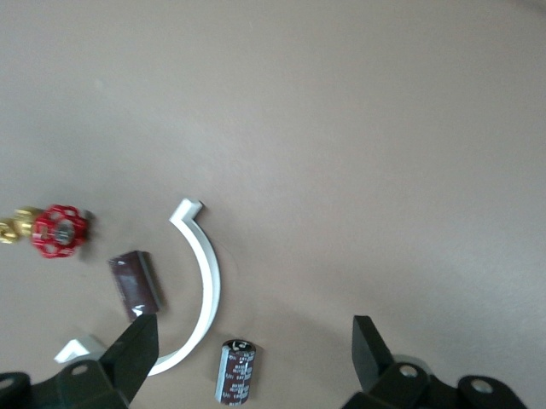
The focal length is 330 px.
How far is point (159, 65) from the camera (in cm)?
32.9
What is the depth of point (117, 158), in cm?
33.2
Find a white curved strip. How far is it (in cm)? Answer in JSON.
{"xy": [207, 285], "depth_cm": 29.1}
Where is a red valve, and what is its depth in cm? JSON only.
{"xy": [59, 230], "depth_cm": 30.0}
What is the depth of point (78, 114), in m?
0.339
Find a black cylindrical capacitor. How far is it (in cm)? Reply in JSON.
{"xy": [237, 371], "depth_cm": 28.9}
